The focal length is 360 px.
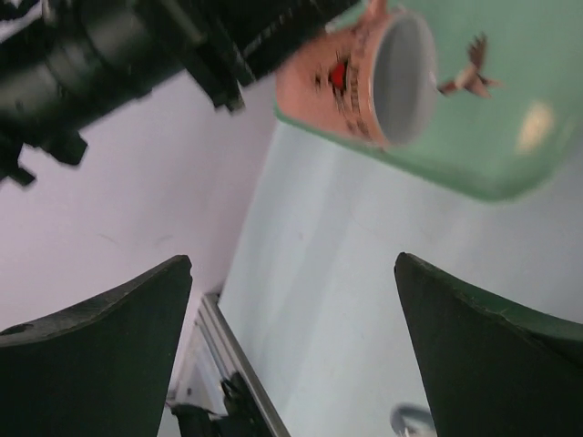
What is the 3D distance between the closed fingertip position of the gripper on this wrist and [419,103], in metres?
0.121

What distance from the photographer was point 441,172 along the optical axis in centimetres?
34.1

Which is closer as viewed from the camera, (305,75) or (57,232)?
(305,75)

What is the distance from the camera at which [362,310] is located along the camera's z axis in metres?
0.404

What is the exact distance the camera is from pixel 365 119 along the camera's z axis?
0.591 ft

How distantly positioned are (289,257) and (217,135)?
0.265 metres

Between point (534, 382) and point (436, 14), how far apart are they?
40.3cm

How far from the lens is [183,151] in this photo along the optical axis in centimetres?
62.1

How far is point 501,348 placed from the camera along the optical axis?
72mm

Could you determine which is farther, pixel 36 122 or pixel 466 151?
pixel 466 151

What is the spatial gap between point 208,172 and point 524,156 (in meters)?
0.511

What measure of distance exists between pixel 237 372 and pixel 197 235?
26.8cm

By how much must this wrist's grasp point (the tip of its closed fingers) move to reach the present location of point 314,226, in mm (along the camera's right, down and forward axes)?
(28, -9, 346)

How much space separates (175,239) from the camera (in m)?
0.684

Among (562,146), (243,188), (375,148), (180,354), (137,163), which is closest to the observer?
(562,146)

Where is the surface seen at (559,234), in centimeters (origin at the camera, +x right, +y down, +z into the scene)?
(19.3, 1.0, 25.8)

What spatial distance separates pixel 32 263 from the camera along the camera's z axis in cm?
58.0

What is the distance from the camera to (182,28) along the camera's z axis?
0.163 m

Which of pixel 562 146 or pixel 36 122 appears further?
pixel 562 146

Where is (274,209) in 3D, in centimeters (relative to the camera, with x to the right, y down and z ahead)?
(-3.4, -1.8, 58.5)

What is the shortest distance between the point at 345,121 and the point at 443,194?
19.0 centimetres

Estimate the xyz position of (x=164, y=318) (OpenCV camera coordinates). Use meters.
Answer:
(-0.043, 0.032, 0.116)

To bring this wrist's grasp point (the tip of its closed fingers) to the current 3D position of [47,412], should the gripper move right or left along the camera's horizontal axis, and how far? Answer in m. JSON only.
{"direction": "left", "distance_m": 0.045}

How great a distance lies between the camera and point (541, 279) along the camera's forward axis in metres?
0.263

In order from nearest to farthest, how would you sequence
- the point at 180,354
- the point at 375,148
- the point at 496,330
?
the point at 496,330
the point at 375,148
the point at 180,354

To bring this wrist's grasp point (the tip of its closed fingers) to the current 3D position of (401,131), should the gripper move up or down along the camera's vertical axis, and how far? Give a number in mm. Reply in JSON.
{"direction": "up", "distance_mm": 66}

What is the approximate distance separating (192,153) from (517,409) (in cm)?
62.4
